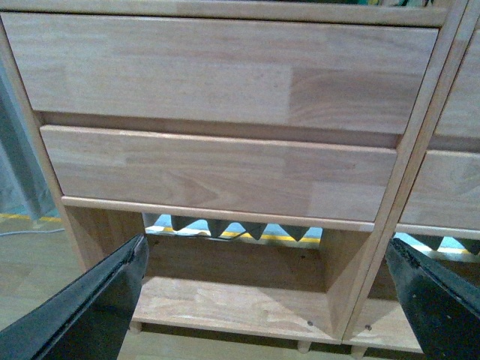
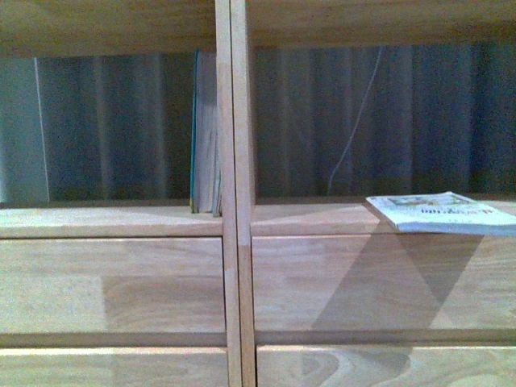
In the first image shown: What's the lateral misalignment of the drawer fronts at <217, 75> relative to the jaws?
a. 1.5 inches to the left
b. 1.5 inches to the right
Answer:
a
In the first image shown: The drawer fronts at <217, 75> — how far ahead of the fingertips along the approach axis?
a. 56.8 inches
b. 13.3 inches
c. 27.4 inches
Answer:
b
